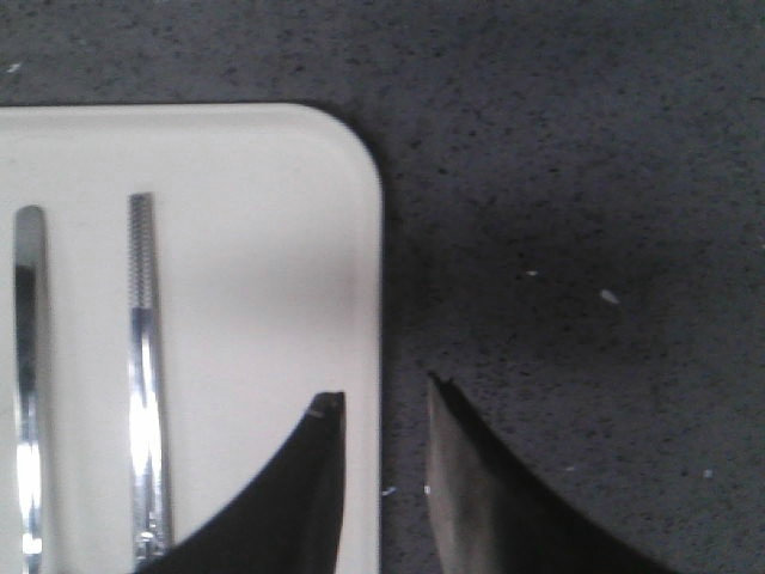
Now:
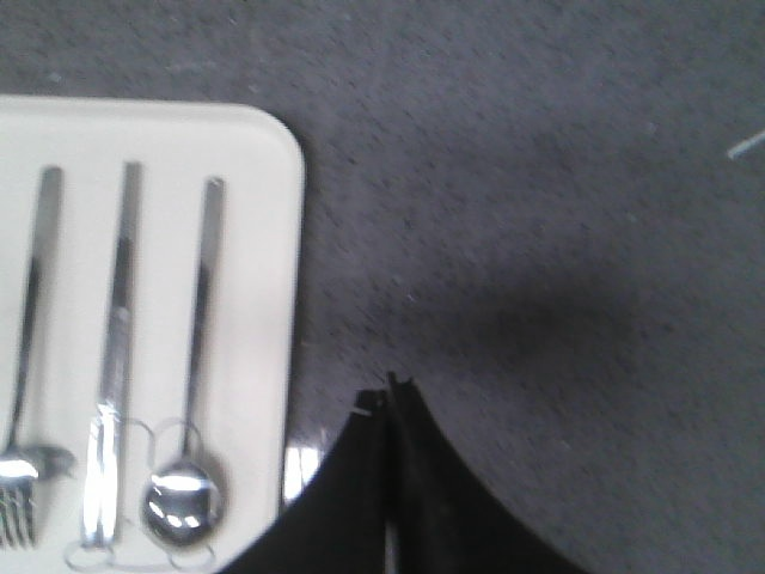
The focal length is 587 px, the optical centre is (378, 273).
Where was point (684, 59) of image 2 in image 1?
out of view
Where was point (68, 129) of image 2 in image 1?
[43, 146]
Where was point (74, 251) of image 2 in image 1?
[75, 318]
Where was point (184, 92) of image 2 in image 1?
[201, 80]
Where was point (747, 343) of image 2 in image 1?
out of view
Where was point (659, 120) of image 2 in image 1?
out of view
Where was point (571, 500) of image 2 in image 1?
out of view
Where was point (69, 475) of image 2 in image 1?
out of view
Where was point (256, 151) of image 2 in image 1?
[310, 162]
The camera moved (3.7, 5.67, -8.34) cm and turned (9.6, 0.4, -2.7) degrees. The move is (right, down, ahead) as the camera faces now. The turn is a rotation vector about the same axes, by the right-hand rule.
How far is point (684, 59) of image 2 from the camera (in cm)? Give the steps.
In image 1: out of view, so can't triangulate
Estimated depth ≈ 32.0 cm
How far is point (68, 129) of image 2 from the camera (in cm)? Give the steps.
In image 1: (43, 146)
Lens distortion: small
Without the rotation = (43, 146) rotated by (-9.6, -0.4, 2.7) degrees = (50, 231)
Parallax in y = 231 − 129 = 102 px
Pixels from centre = 231 − 273 = -42 px
Depth = (focal length × move down − pixels from centre × move ahead) ÷ parallax = (587 × 5.67 − (-42) × (-8.34)) ÷ 102 = (3328.29 − 350.28) ÷ 102 = 2978.01 ÷ 102 = 29.2 cm
